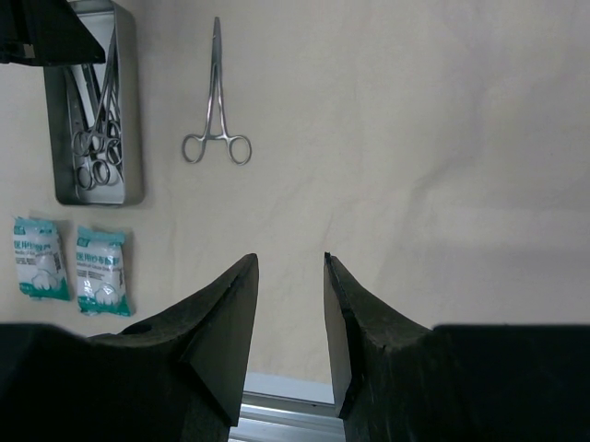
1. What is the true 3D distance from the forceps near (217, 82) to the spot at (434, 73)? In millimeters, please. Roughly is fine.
202mm
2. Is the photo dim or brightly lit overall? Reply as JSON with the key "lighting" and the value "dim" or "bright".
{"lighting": "dim"}
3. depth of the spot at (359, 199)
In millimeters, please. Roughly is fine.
341mm
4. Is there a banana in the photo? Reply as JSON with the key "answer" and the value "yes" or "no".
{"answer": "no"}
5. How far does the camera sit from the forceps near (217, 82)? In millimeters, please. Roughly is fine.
353mm
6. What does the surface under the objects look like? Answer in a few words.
A wrinkled beige sheet
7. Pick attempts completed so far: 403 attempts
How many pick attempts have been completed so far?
So far, 403 attempts have been completed.
